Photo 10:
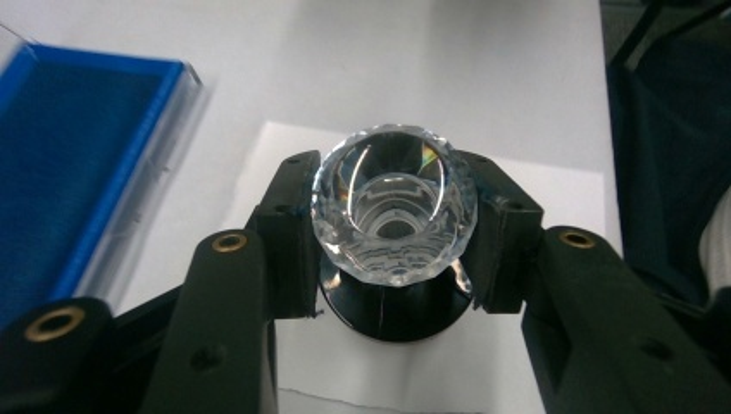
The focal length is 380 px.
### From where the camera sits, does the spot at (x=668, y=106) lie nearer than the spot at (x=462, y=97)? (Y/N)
N.

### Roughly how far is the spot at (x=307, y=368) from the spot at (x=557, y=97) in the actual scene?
Around 158 millimeters.

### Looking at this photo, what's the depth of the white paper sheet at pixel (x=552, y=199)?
Estimated at 153 millimeters.

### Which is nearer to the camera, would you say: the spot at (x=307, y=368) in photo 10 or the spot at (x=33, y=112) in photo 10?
The spot at (x=307, y=368) in photo 10 sits closer.

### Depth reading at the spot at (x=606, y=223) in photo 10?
It's about 147 millimeters away.

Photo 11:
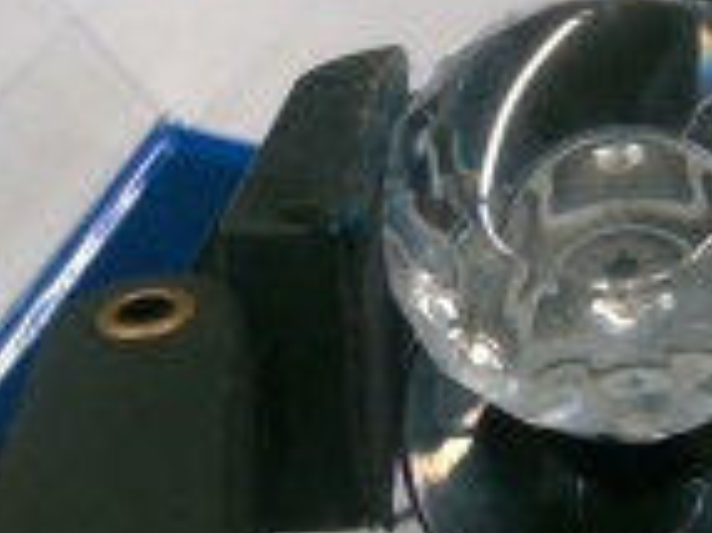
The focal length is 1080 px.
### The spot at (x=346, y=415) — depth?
Around 84 millimeters.

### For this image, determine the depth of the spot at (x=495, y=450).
Depth: 105 millimeters.

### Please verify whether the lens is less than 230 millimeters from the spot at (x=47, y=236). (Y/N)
N.

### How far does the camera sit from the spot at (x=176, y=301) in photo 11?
Estimated at 81 millimeters.

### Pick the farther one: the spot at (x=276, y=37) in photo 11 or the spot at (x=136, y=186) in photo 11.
That would be the spot at (x=276, y=37) in photo 11.

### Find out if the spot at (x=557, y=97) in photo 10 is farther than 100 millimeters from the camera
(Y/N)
Y.

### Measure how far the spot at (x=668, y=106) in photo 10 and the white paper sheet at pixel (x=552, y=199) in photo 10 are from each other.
Looks like 136 millimeters.

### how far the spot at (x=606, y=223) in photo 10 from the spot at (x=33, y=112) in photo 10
Around 248 millimeters.

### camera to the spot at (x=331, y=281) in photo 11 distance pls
Looks like 80 millimeters.

